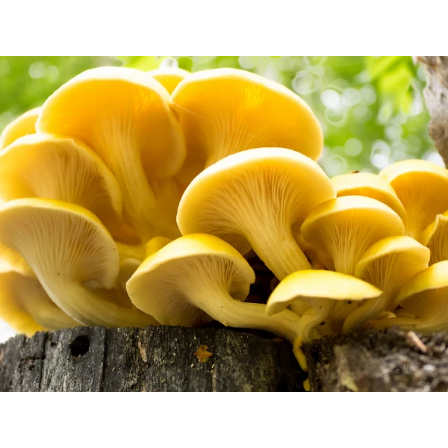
distance the mushroom stem at 248,315 and the large mushroom cap at 125,137
=> 9.8 centimeters
How far are the mushroom cap at 253,194 and the small mushroom at 203,287 from each other?
=> 4.4 centimeters
Find the real distance, not the image one, between the spot at 390,343 and the spot at 318,355.
=> 2.8 centimeters
